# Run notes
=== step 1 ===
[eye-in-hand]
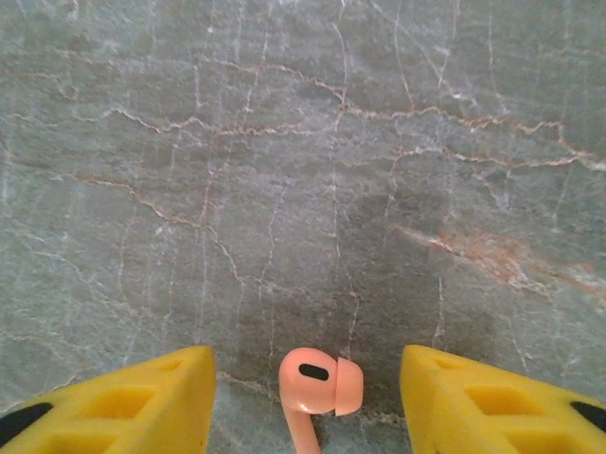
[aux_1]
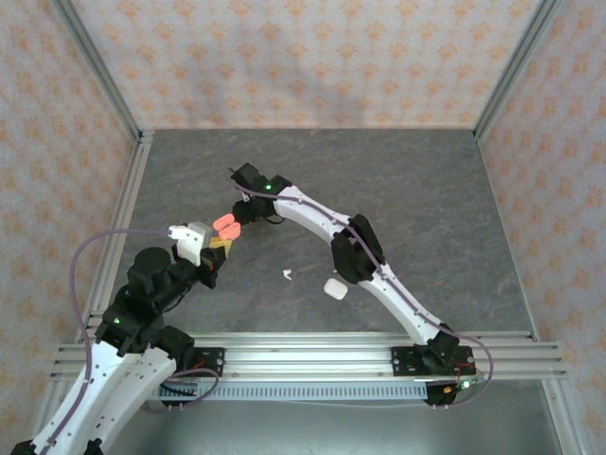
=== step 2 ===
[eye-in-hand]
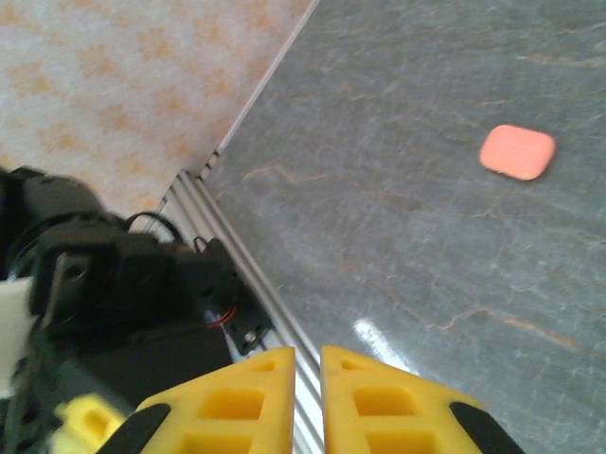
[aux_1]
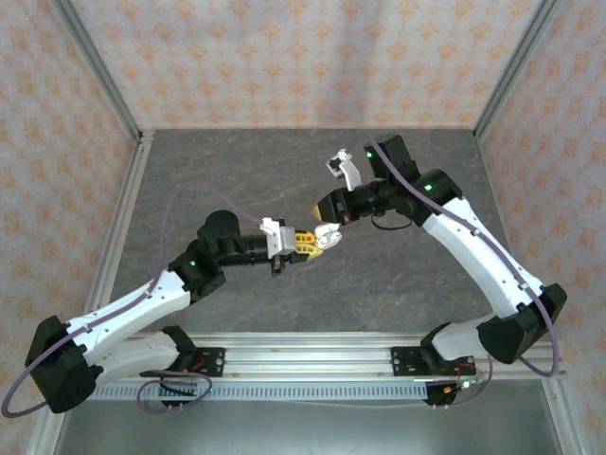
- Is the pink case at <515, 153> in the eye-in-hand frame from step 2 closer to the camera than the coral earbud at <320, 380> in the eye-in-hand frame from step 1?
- no
